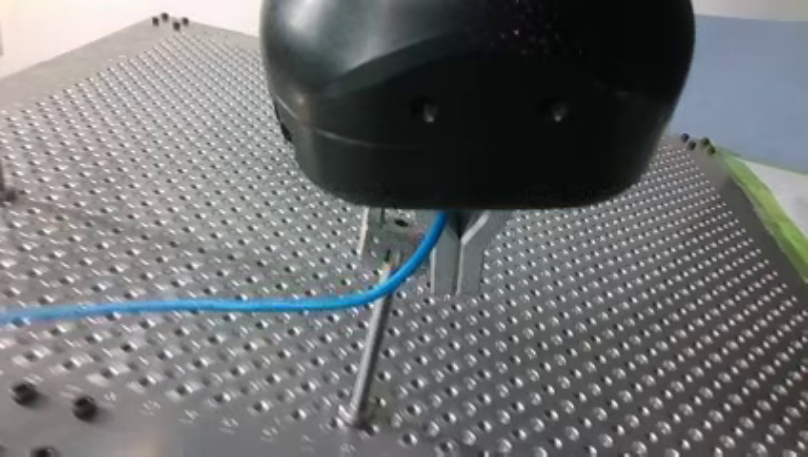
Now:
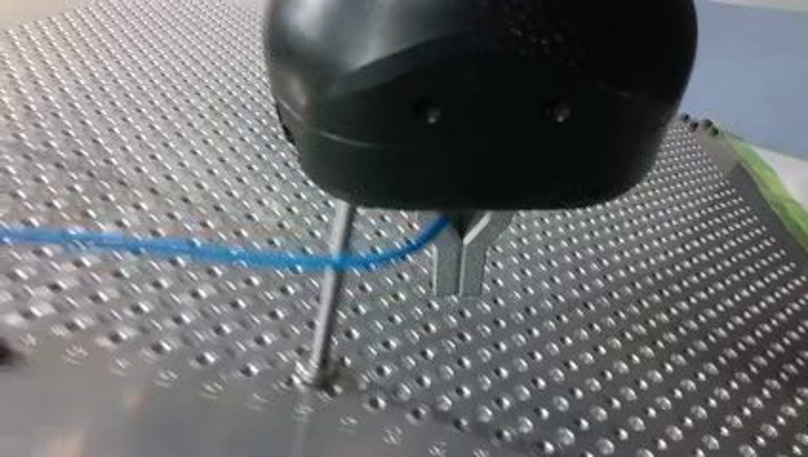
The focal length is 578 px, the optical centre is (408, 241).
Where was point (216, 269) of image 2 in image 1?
[262, 322]
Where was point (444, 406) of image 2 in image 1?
[469, 440]
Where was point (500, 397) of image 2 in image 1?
[517, 429]
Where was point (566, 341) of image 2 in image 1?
[576, 374]
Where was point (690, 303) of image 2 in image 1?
[688, 331]
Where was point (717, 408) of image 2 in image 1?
[712, 430]
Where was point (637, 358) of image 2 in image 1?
[640, 387]
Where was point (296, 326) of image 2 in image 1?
[335, 372]
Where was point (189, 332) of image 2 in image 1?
[246, 382]
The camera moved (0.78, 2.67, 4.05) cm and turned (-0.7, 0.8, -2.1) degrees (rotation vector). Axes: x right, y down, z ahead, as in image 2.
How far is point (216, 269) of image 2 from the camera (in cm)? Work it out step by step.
In image 1: (262, 322)
Lens distortion: small
Without the rotation = (262, 322) rotated by (0.7, -0.8, 2.1) degrees = (251, 310)
Shift in y = 310 - 269 = 41 px
Pixels from centre = 310 - 241 = 69 px
Depth = (focal length · move down - pixels from centre · move ahead) / shift = (578 · 2.67 - 69 · 4.05) / 41 = (1543.26 - 279.45) / 41 = 1263.81 / 41 = 30.8 cm
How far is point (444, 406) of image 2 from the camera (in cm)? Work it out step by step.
In image 1: (469, 440)
Lens distortion: small
Without the rotation = (469, 440) rotated by (0.7, -0.8, 2.1) degrees = (453, 434)
Shift in y = 434 - 406 = 28 px
Pixels from centre = 434 - 241 = 193 px
Depth = (focal length · move down - pixels from centre · move ahead) / shift = (578 · 2.67 - 193 · 4.05) / 28 = (1543.26 - 781.65) / 28 = 761.61 / 28 = 27.2 cm
